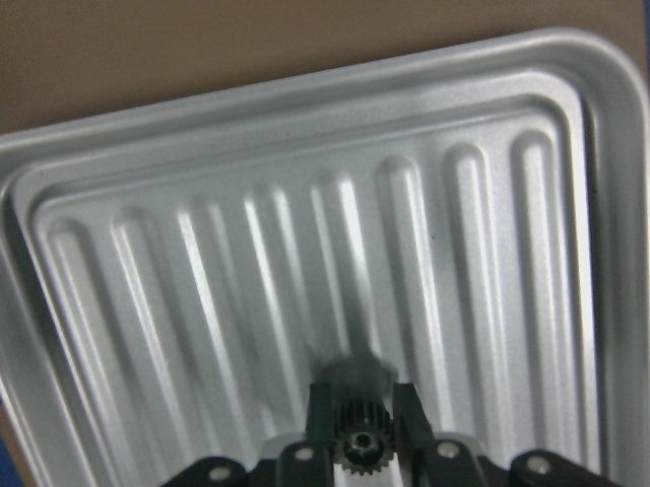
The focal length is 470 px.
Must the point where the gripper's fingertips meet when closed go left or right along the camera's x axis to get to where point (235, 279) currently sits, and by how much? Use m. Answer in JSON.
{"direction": "left", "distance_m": 0.041}

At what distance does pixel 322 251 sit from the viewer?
0.484 ft

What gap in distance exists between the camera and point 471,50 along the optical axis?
125 millimetres

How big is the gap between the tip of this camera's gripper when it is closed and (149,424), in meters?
0.072

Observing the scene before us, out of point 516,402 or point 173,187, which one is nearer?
point 173,187

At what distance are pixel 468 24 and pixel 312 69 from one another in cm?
4.6

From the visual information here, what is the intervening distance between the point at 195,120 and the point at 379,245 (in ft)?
0.214

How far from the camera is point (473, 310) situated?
6.05 inches

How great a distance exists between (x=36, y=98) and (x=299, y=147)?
0.077 meters

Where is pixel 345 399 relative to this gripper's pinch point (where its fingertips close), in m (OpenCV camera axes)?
(-0.005, -0.005, 0.000)

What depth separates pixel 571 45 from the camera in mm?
127

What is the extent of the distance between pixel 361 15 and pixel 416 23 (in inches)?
0.63

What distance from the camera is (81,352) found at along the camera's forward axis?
153 mm

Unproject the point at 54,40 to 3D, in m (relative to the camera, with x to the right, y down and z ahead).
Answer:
(-0.077, -0.057, 0.132)

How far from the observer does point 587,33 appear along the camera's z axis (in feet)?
0.411

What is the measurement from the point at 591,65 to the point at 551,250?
0.055m

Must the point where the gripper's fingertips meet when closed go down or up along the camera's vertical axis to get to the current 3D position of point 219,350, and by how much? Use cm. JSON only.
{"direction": "up", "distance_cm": 2.3}

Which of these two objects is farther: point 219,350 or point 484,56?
point 219,350

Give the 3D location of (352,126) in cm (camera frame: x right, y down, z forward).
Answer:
(0.8, -3.4, 13.8)

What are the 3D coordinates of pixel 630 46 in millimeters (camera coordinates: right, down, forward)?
(89, -58, 137)

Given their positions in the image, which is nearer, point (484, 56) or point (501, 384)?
point (484, 56)

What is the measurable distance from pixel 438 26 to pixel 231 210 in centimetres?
8.0

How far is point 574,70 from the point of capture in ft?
0.443

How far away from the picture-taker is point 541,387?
161 mm

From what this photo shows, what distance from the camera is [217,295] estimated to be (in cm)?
15.0
